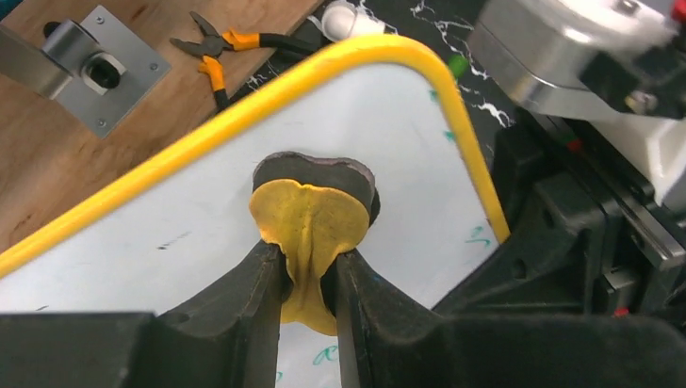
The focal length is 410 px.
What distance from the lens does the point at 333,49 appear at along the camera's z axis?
0.339 ft

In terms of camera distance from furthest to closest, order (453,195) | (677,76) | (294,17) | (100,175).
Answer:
1. (294,17)
2. (100,175)
3. (453,195)
4. (677,76)

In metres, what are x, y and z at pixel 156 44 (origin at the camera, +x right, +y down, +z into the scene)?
(-0.186, -0.149, 0.391)

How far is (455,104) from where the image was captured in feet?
0.395

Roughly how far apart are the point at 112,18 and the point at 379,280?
0.423 m

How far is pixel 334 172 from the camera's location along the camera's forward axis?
4.55 inches

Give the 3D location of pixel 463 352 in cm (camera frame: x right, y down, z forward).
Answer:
(1.0, 1.3, 3.4)

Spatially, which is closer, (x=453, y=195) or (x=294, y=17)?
(x=453, y=195)

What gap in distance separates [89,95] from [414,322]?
1.368 ft

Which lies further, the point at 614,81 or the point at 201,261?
the point at 201,261

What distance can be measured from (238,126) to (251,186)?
2.3cm

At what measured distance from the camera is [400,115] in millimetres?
119

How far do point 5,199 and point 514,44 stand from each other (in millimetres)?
447

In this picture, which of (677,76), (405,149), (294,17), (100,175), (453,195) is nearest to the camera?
(677,76)

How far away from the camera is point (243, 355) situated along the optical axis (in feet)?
0.221

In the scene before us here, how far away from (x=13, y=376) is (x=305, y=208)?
8.8 centimetres

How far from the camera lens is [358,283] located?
98 mm

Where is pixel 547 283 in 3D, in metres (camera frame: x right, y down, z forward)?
(0.090, 0.040, 0.185)

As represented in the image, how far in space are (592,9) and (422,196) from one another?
72 millimetres

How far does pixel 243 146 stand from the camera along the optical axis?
0.115 m

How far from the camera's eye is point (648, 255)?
0.136 meters

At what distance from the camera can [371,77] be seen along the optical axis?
108mm
